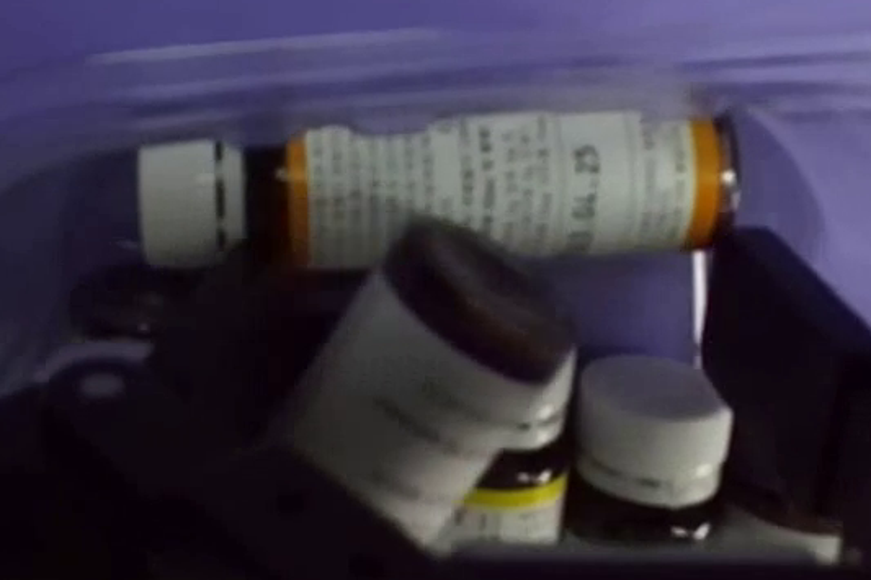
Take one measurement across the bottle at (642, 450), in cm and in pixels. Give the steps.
Actual span ≈ 2.0 cm
Endpoints: (576, 446), (725, 457)
Span in pixels = √((725 - 576)² + (457 - 446)²) = 149 px
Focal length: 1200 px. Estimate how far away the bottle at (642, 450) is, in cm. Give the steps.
Depth = focal length · actual span / span in pixels = 1200 · 2.0 / 149 = 16.1 cm
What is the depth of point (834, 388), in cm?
12.7
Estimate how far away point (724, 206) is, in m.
0.155
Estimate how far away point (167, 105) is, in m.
0.172
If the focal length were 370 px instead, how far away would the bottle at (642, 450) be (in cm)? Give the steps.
Depth = focal length · actual span / span in pixels = 370 · 2.0 / 149 = 5.0 cm
